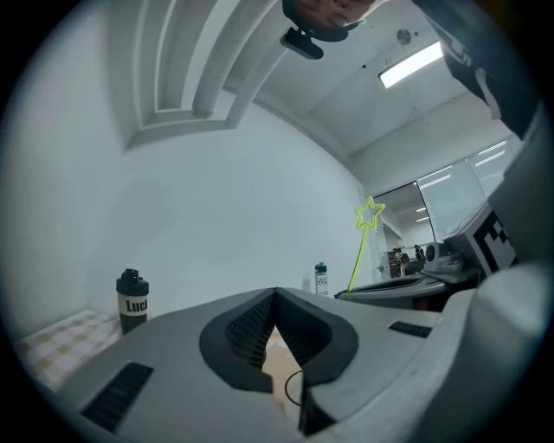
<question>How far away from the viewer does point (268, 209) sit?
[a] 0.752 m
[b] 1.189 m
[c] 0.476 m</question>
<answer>a</answer>
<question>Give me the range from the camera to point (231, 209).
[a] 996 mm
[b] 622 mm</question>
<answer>b</answer>
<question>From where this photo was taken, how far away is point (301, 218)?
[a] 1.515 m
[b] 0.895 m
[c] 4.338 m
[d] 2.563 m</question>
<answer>b</answer>
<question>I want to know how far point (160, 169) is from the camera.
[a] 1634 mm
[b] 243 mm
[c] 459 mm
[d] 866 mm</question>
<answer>c</answer>
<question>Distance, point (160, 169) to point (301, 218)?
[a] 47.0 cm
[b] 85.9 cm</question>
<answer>b</answer>
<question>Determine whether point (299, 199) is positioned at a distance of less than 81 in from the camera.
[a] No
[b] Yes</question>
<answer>b</answer>
